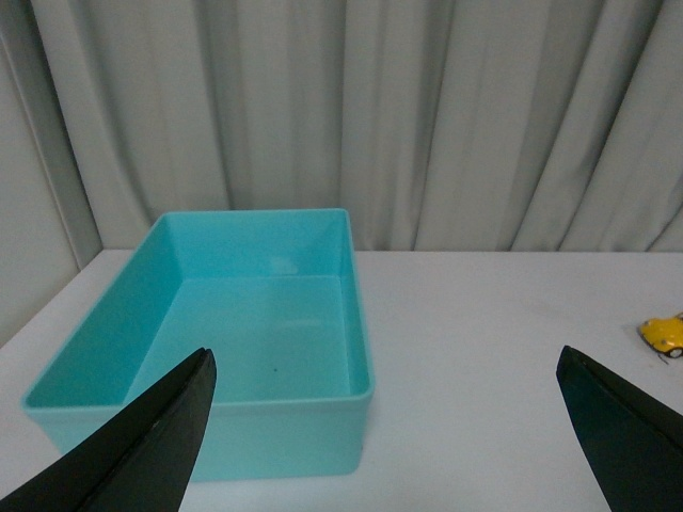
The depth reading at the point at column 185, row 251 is 57.1 cm.
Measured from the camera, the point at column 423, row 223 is 62.6 cm away.
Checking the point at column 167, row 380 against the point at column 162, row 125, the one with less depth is the point at column 167, row 380.
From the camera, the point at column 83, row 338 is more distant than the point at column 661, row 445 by 28.7 cm.
